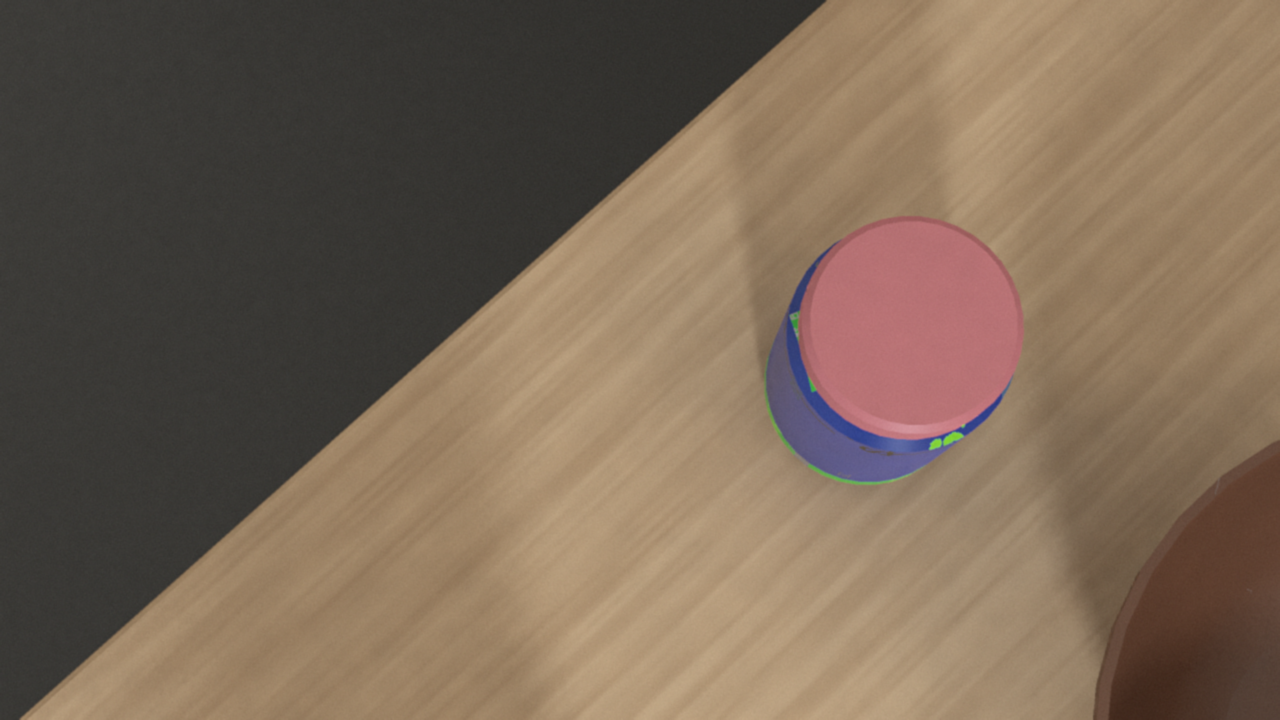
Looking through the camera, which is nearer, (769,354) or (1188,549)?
(1188,549)

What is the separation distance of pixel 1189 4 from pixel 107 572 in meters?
0.855

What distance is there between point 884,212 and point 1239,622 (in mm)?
168

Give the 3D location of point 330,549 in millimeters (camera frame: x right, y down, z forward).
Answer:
(-96, 59, 568)

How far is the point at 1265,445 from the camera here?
57.6 centimetres

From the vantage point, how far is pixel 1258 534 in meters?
0.545

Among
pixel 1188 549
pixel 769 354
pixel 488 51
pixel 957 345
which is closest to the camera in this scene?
pixel 957 345

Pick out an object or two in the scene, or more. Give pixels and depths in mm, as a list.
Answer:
- jar [893, 349]: 470 mm

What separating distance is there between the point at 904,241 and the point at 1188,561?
140mm

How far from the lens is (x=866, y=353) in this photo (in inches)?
18.51

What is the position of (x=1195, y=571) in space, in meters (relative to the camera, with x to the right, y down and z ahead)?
(0.164, 0.062, 0.539)

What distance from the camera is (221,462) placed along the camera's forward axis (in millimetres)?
1229

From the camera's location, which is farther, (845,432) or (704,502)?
(704,502)

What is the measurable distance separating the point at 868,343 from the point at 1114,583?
0.495ft

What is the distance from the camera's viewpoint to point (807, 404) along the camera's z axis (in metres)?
0.491

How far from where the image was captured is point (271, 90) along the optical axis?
4.179 feet

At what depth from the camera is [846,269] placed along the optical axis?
474 millimetres

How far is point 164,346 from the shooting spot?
1.242m
